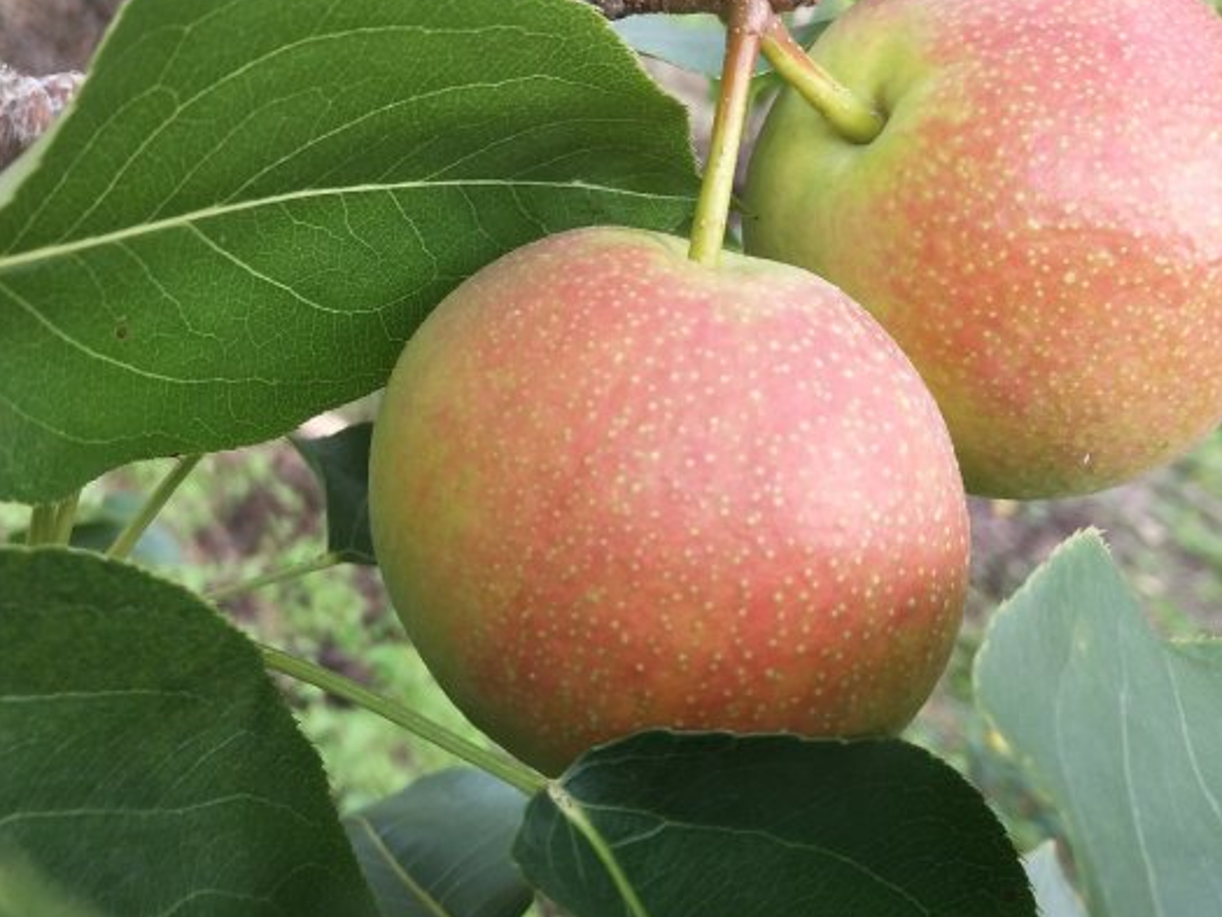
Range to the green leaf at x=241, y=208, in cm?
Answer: Maybe 23.2 cm.
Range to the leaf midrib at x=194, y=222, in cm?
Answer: Maybe 23.1 cm.
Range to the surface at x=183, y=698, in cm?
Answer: Maybe 20.0 cm.
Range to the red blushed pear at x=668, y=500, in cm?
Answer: Maybe 21.9 cm.
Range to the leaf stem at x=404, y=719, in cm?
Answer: Maybe 25.8 cm.
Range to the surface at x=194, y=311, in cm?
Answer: Maybe 23.4 cm.
